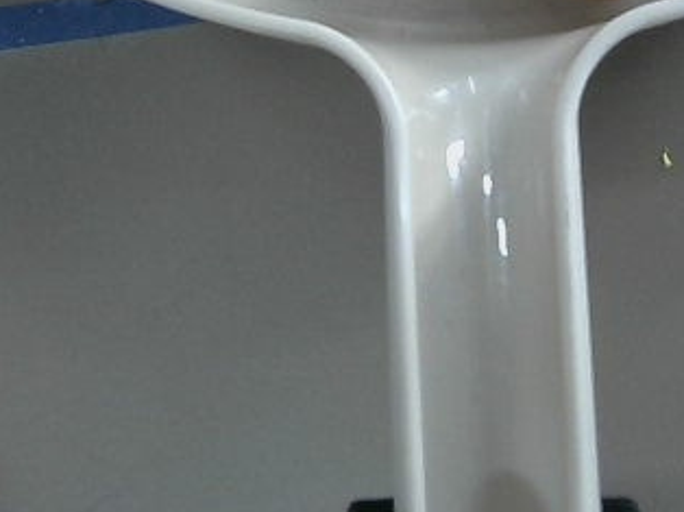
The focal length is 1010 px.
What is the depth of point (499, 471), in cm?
14.3
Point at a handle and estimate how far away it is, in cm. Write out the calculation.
Position in the image: (491, 327)
Edge pixels: (395, 382), (588, 376)
Span in the image = √((588 - 395)² + (382 - 376)²) = 193 px
True span ≈ 2.7 cm
Distance from the camera = focal length · true span / span in the image = 1010 · 2.7 / 193 = 14.1 cm
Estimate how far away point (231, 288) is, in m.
0.244
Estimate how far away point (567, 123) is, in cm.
13.4
